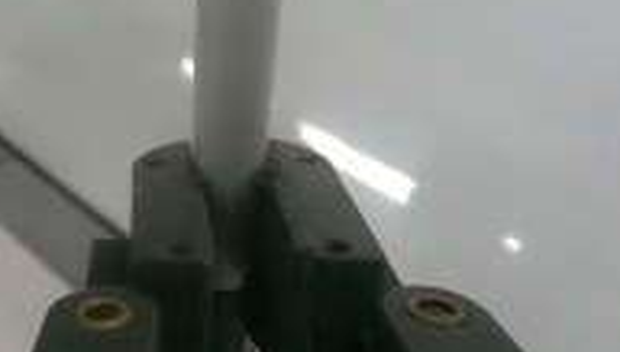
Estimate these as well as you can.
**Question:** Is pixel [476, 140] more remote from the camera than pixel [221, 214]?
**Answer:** yep

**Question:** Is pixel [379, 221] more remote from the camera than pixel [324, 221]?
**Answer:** yep

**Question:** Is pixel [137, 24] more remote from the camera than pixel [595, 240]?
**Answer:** yep

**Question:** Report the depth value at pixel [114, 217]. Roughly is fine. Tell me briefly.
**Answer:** About 0.21 m from the camera.

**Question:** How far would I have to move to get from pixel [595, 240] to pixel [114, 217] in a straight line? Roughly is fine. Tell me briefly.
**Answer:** Roughly 0.13 m.

